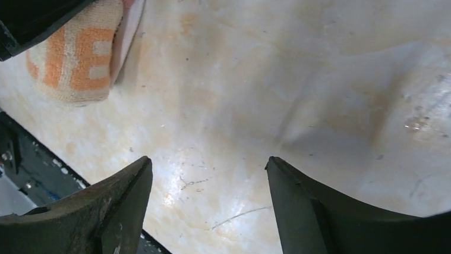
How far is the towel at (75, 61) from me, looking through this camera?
156 millimetres.
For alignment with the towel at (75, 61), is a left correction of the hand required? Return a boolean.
True
